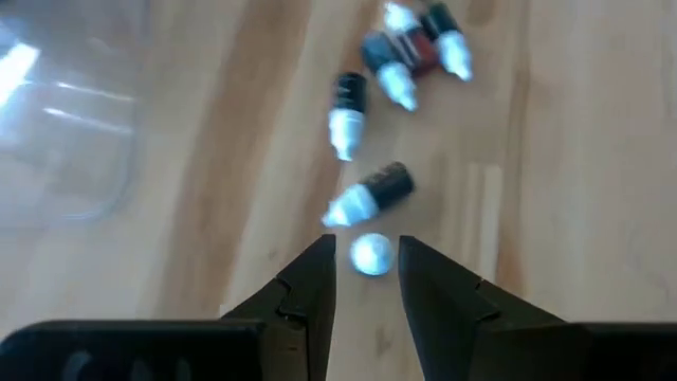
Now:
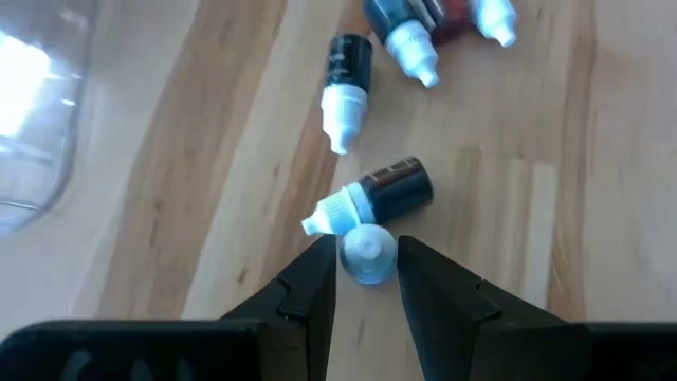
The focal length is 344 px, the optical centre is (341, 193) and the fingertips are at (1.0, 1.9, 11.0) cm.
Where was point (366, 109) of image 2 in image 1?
[364, 127]
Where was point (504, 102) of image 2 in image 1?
[464, 121]
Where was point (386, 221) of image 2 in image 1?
[382, 210]
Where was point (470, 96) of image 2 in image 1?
[440, 117]
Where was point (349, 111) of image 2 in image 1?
[352, 129]
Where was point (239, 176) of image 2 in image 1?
[268, 177]
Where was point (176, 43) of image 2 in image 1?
[209, 76]
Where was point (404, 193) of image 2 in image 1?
[394, 190]
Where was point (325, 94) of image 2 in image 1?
[333, 116]
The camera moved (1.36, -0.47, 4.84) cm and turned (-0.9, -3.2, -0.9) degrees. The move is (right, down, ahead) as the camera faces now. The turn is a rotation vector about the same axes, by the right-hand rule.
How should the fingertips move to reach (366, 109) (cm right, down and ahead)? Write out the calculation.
Match in image 1: (364, 127)
Lens distortion: small
Corrected for the turn = (364, 127) rotated by (0.9, 3.2, 0.9) degrees = (385, 122)
Disparity in x = 385 − 366 = 19 px
Pixels from centre = 385 − 341 = 44 px
Depth = (focal length × move right − pixels from centre × move ahead) ÷ disparity = (344 × 1.36 − 44 × 4.84) ÷ 19 = (467.84 − 212.96) ÷ 19 = 254.88 ÷ 19 = 13.4 cm
Right of the camera = (x − centre x) × depth ÷ focal length = (366 − 341) × 13.4 ÷ 344 = 1.0 cm
Down from the camera = (y − centre y) × depth ÷ focal length = (109 − 193) × 13.4 ÷ 344 = -3.3 cm
Offset = (right, down, depth) − fingertips = (1.0, -3.3, 13.4) − (1.0, 1.9, 11.0) = (0.0, -5.2, 2.4) cm
Would closing now pinch that exact spot? no
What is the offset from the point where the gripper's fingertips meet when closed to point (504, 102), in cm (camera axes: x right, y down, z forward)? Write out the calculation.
Match in image 1: (464, 121)
Lens distortion: small
Corrected for the turn = (464, 121) rotated by (0.9, 3.2, 0.9) degrees = (488, 116)
Disparity in x = 488 − 504 = -16 px
Pixels from centre = 488 − 341 = 147 px
Depth = (focal length × move right − pixels from centre × move ahead) ÷ disparity = (344 × 1.36 − 147 × 4.84) ÷ (-16) = (467.84 − 711.48) ÷ (-16) = -243.64 ÷ (-16) = 15.2 cm
Right of the camera = (x − centre x) × depth ÷ focal length = (504 − 341) × 15.2 ÷ 344 = 7.2 cm
Down from the camera = (y − centre y) × depth ÷ focal length = (102 − 193) × 15.2 ÷ 344 = -4.0 cm
Offset = (right, down, depth) − fingertips = (7.2, -4.0, 15.2) − (1.0, 1.9, 11.0) = (6.2, -5.9, 4.2) cm
Would closing now pinch that exact spot? no
